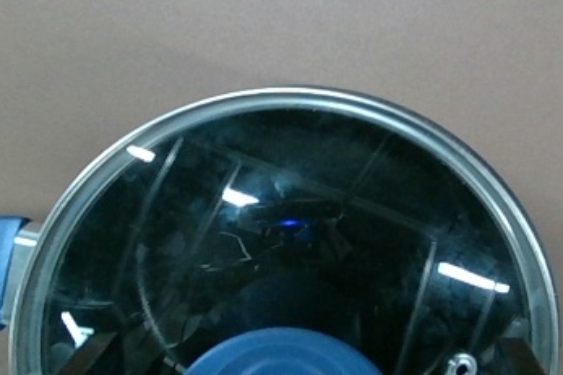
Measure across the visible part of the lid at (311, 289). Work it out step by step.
Real size ≈ 16.7 cm
Endpoints: (19, 291), (552, 288)
Apparent size = √((552 - 19)² + (291 - 288)²) = 533 px
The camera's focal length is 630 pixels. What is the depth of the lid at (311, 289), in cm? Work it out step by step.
Depth = focal length · real size / apparent size = 630 · 16.7 / 533 = 19.7 cm
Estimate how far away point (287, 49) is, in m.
0.272
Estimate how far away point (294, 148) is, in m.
0.198
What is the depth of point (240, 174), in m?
0.199
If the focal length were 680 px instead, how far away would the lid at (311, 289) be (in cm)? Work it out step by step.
Depth = focal length · real size / apparent size = 680 · 16.7 / 533 = 21.3 cm
